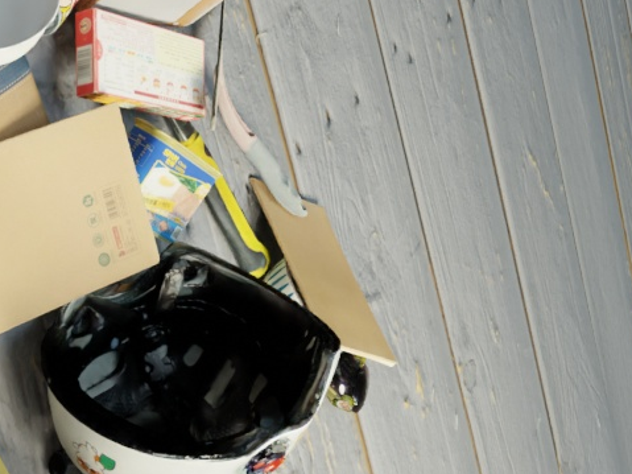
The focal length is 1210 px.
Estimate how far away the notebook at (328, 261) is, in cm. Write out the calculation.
Edges: (252, 177), (394, 364)
Physical span ≈ 25.6 cm
Span in pixels = √((394 − 252)² + (364 − 177)²) = 235 px
Distance from the camera = focal length × physical span / span in pixels = 1210 × 25.6 / 235 = 131.8 cm
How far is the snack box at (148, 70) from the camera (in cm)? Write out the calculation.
Edges: (75, 50), (205, 78)
Physical span ≈ 12.2 cm
Span in pixels = √((205 − 75)² + (78 − 50)²) = 133 px
Distance from the camera = focal length × physical span / span in pixels = 1210 × 12.2 / 133 = 111.0 cm
